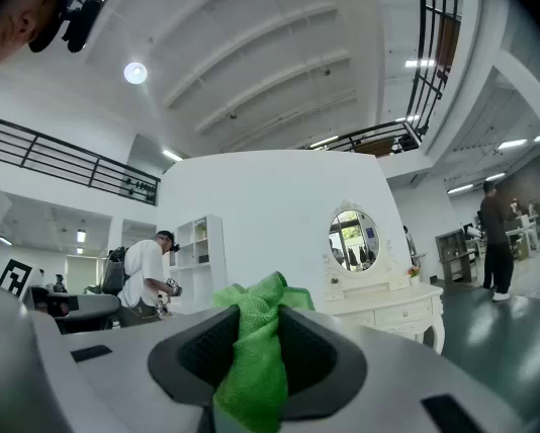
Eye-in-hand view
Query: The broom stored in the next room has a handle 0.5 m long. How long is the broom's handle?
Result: The broom's handle is 0.5 m long.
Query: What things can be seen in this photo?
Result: A green cloth in a black gripper, a white dressing table with an oval mirror, a white shelf, black railings and some people.
Query: The spot at pixel [230, 339] from the green cloth seen at [255, 361], distance? Round it. Use a full sentence.
Result: The vector from the spot at pixel [230, 339] to the green cloth seen at [255, 361] has a length of 2 cm.
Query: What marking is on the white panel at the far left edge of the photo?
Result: A black square-shaped marker pattern
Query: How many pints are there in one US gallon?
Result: 8 pints
Query: Quick one: the spot at pixel [275, 165] or the spot at pixel [230, 339], which is farther out from the camera? Use a full sentence.
Result: Looking at the spot at pixel [230, 339] and the spot at pixel [275, 165], the one further back is the spot at pixel [275, 165].
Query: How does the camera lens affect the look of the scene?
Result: Wide-angle, with curved fisheye distortion
